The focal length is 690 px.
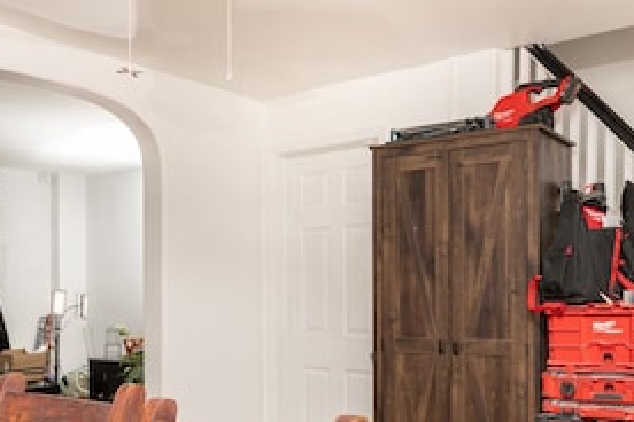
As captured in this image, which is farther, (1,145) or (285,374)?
(1,145)

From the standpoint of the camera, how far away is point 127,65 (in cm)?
385

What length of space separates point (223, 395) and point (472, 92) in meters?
2.22

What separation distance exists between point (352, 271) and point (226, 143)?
109cm

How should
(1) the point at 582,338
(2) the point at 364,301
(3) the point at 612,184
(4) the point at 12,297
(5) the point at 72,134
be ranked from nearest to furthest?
(1) the point at 582,338 < (3) the point at 612,184 < (2) the point at 364,301 < (5) the point at 72,134 < (4) the point at 12,297

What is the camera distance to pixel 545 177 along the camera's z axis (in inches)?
109

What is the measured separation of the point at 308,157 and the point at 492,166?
5.42 ft

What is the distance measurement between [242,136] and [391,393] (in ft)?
6.59

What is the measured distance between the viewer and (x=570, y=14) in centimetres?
297

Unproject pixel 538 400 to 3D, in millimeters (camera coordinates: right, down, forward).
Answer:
(902, 771, 2623)

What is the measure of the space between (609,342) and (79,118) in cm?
430

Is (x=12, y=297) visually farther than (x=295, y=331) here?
Yes

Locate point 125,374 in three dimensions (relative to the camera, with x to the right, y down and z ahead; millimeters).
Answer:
(-1498, 1344, 5811)

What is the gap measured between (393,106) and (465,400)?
5.66 feet

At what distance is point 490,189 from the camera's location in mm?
2813

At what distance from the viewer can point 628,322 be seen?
2.35 metres

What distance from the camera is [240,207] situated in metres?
4.33

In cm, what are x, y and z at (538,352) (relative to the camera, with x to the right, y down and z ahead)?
(90, 57, 265)

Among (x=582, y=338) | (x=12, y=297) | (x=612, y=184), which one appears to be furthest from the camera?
(x=12, y=297)

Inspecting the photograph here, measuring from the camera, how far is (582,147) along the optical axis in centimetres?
322

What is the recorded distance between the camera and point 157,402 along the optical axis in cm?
123

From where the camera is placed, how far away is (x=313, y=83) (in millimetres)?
4095

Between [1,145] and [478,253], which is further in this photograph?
[1,145]
